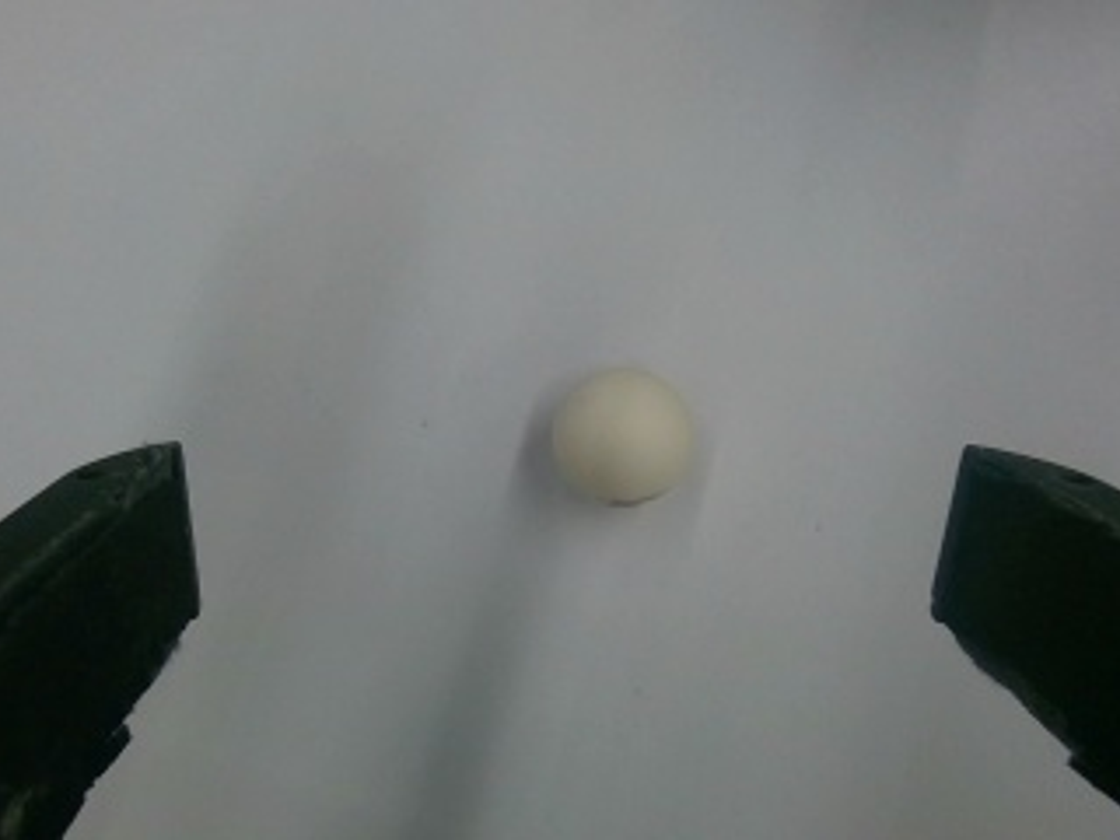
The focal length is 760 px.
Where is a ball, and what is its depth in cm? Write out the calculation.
Location: (621, 435)
Edge pixels: (586, 376), (647, 498)
Apparent size = sqrt((647 - 586)**2 + (498 - 376)**2) = 136 px
Real size ~ 3.8 cm
Depth = focal length * real size / apparent size = 760 * 3.8 / 136 = 21.2 cm
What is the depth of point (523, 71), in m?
0.277
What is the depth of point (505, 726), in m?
0.222
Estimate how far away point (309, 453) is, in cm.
24.9
